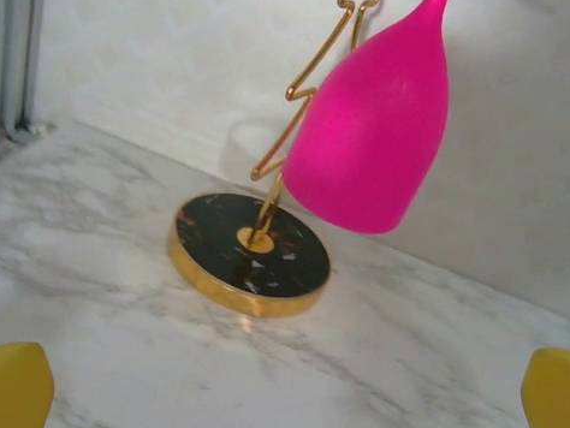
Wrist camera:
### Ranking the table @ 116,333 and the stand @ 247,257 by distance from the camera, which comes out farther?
The stand

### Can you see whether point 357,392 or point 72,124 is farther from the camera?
Point 72,124

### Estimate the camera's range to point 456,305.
51.1 cm

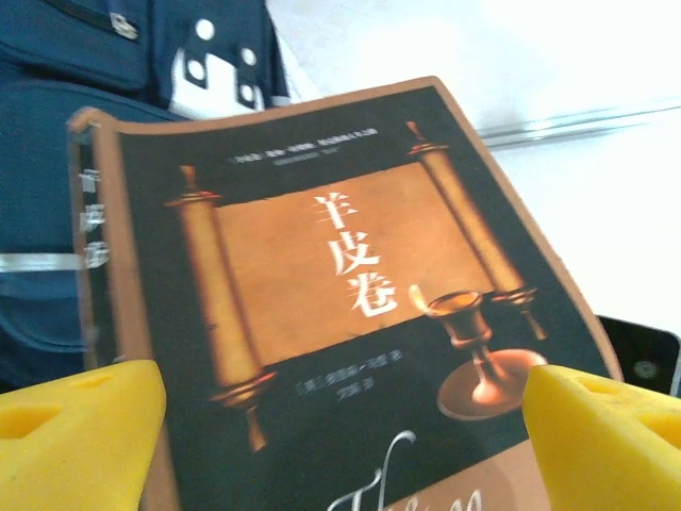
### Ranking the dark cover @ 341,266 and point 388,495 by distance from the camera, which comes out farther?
The dark cover @ 341,266

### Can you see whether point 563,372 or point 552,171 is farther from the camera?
Point 552,171

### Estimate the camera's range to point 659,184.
67.4 cm

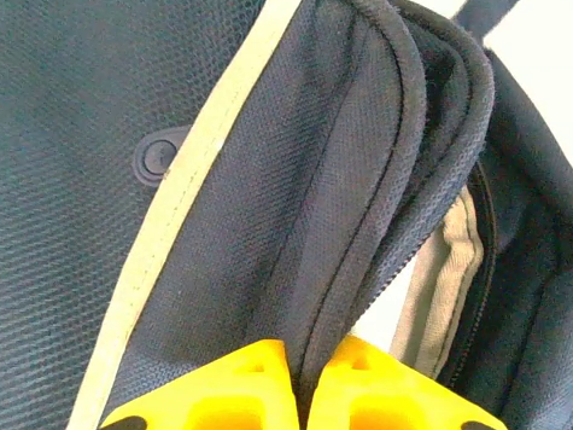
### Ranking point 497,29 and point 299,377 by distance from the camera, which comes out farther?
Point 497,29

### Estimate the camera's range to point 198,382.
7.4 cm

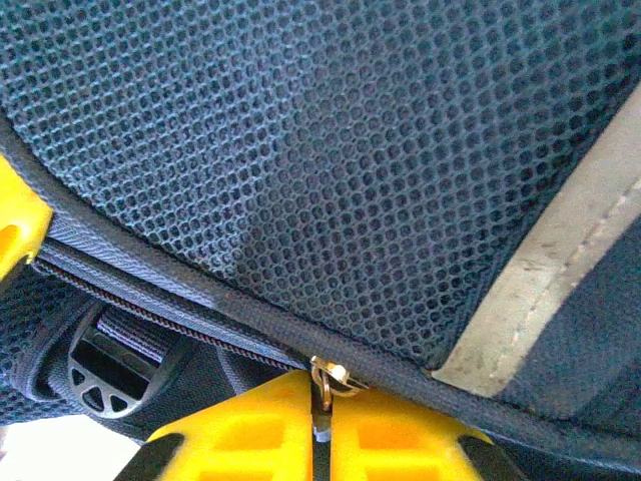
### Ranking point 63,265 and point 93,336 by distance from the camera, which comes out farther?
Point 93,336

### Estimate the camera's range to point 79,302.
11.8 cm

